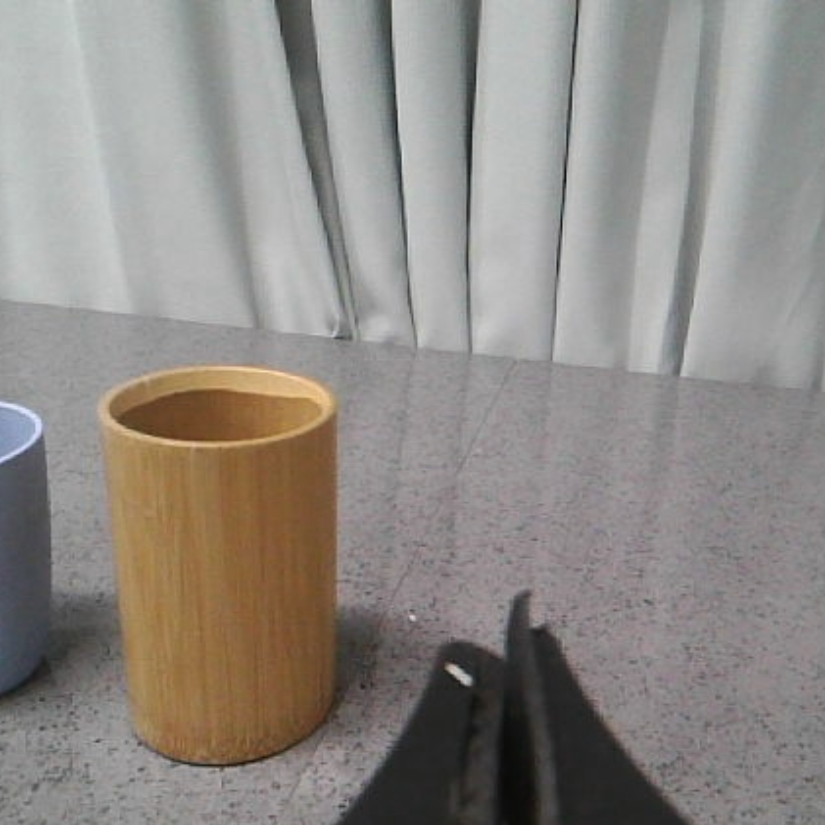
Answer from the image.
### A puck slides from the bamboo cylinder located at 220,451 horizontally toward the left border of the image. Will it go over the image's central vertical line?
no

### Suppose the bamboo cylinder located at 220,451 and a cup placed at the exact middle of the image trade positions. Which way does the cup travel, left or right?
left

